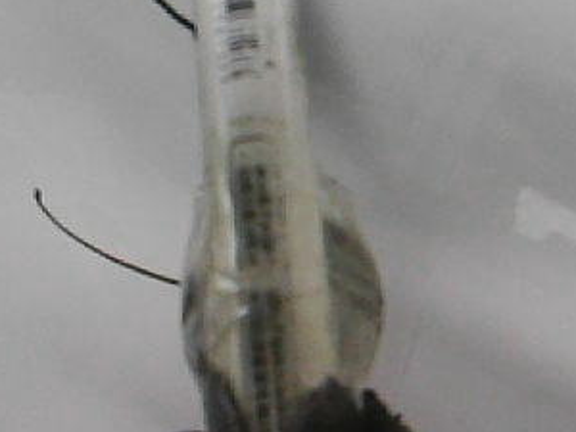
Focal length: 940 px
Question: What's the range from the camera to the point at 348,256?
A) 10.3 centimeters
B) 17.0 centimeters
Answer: B

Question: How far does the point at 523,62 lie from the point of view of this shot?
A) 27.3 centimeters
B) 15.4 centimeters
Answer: B

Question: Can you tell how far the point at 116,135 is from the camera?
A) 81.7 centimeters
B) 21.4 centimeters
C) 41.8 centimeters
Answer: B

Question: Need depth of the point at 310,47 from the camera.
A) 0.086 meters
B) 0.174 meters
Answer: B

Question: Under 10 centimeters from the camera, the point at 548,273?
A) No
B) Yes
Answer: A

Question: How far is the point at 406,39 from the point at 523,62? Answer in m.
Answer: 0.020 meters

